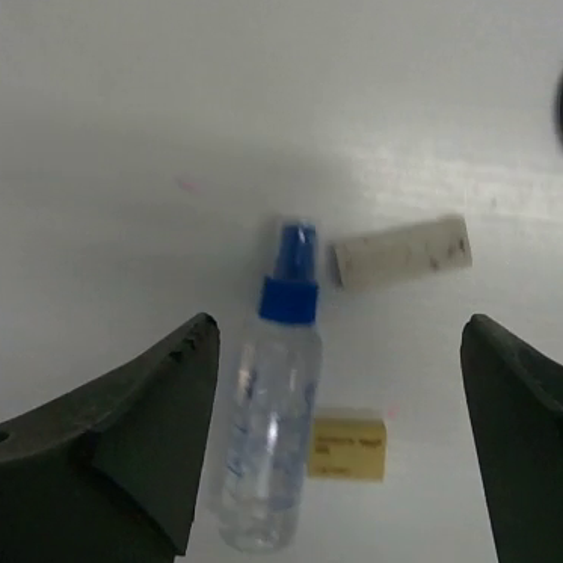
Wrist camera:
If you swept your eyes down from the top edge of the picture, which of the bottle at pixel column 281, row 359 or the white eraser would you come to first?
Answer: The white eraser.
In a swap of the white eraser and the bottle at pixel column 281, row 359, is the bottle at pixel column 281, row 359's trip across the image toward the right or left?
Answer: Right.
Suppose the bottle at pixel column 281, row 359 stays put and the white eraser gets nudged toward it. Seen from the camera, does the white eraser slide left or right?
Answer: Left.
